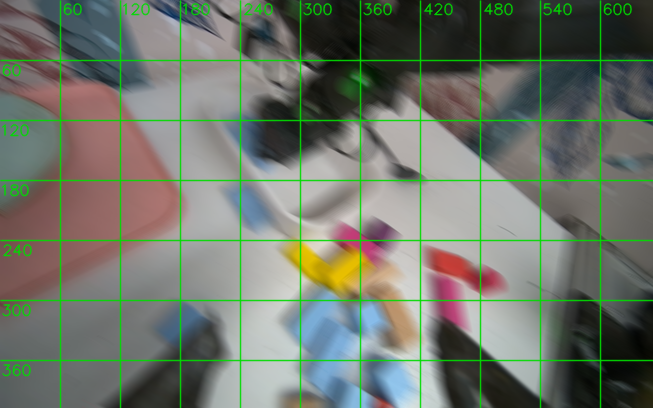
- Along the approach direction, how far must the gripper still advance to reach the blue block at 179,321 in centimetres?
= 8.3
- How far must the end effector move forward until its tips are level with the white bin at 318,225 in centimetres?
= 15.5
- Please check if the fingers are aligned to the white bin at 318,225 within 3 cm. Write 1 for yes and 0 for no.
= 0
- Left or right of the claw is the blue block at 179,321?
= left
